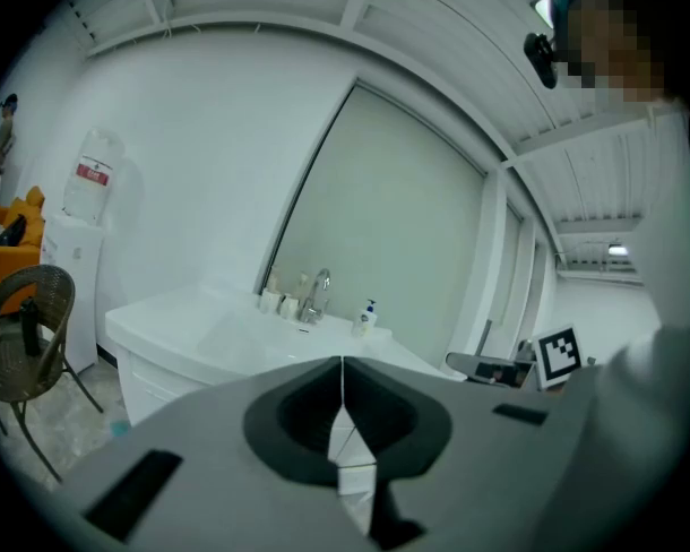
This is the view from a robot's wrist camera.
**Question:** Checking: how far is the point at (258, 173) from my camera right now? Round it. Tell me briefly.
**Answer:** 68 centimeters or so.

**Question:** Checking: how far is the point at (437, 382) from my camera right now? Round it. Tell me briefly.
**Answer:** 7 centimeters or so.

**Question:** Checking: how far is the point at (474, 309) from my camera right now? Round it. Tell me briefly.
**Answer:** 125 centimeters or so.

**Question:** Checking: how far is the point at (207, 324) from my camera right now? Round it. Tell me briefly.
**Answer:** 40 centimeters or so.

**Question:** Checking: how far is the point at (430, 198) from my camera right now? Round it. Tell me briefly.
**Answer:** 117 centimeters or so.

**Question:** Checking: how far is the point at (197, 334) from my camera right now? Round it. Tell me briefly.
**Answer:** 32 centimeters or so.

